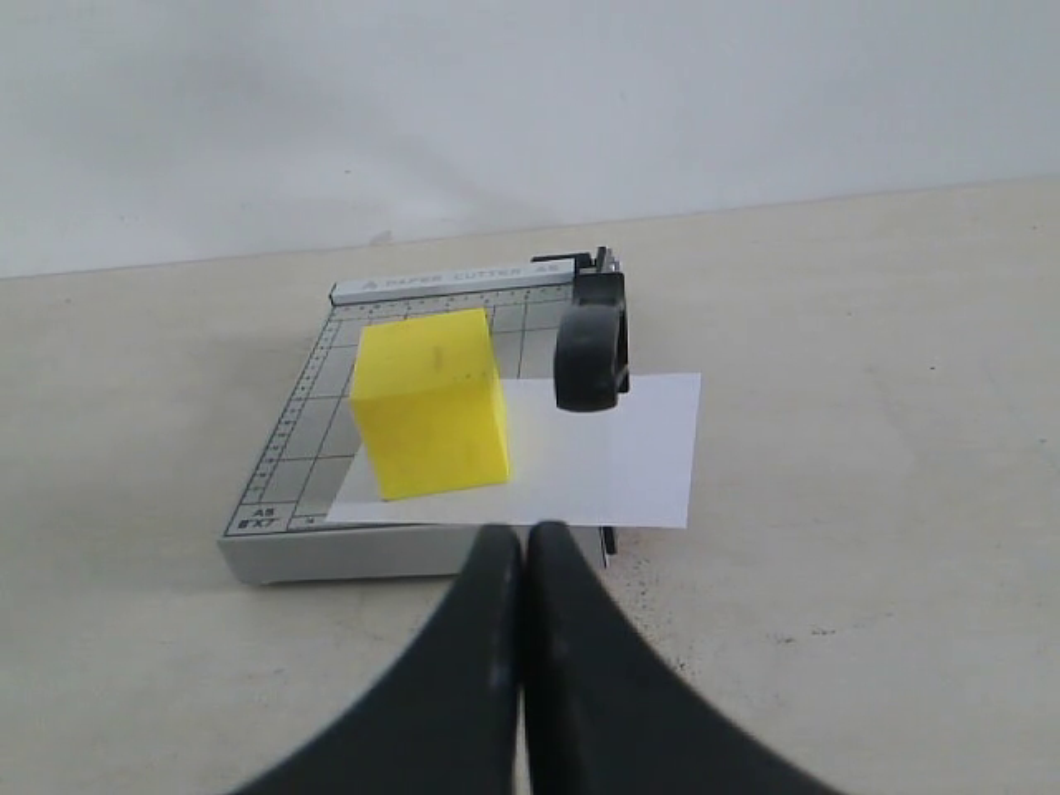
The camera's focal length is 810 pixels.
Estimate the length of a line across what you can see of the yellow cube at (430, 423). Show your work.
True span ≈ 8.2 cm
Opposite edges: (414, 318), (441, 490)
Span in pixels = √((441 − 414)² + (490 − 318)²) = 174 px
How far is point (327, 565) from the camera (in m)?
0.381
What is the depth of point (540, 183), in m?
0.644
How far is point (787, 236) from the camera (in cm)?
59.8
